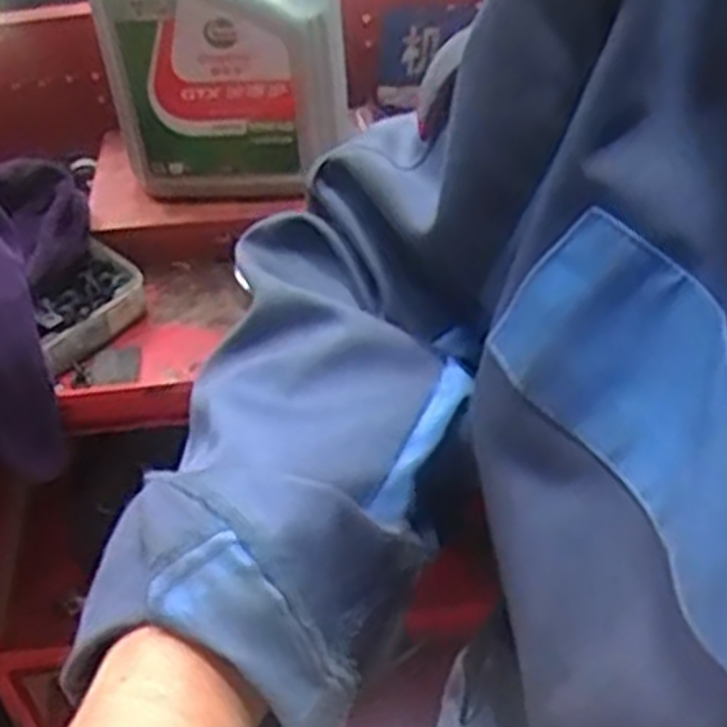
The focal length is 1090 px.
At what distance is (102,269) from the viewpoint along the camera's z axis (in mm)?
851

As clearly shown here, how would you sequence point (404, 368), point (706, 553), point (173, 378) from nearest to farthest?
point (706, 553) → point (404, 368) → point (173, 378)

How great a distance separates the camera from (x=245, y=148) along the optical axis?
859mm

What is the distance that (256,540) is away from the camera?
0.950 feet

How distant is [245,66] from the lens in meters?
0.80

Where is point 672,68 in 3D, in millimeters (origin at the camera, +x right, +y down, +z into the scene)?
(77, -74, 277)

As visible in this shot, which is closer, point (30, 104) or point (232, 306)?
point (232, 306)

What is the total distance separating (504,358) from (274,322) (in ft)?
0.36

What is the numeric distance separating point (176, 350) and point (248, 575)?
1.780 ft

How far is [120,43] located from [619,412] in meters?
0.61

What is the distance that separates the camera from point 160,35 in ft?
2.59

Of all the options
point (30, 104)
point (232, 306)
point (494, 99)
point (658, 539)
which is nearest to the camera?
point (658, 539)

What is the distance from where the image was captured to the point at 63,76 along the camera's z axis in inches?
37.77

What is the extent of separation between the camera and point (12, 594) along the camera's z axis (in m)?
1.00

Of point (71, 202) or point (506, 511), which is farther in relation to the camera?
point (71, 202)

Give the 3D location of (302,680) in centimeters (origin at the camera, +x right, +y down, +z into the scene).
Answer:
(-1.6, 8.5, 29.5)

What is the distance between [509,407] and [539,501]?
1.05 inches

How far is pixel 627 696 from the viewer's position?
0.28 m

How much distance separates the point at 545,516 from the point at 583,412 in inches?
1.18

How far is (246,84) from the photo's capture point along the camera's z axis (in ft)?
2.67

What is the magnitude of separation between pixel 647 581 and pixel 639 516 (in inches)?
0.66

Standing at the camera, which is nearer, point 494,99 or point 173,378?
point 494,99

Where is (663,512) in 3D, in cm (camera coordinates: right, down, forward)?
(7.5, 3.7, 27.8)
